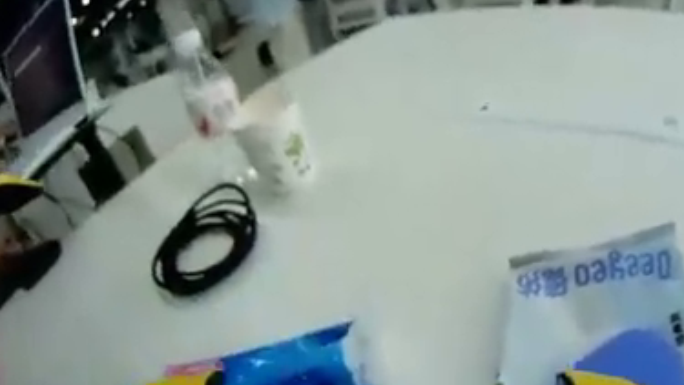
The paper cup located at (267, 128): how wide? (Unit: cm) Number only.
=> 5.6
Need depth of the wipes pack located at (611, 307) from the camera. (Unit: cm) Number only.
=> 16.7
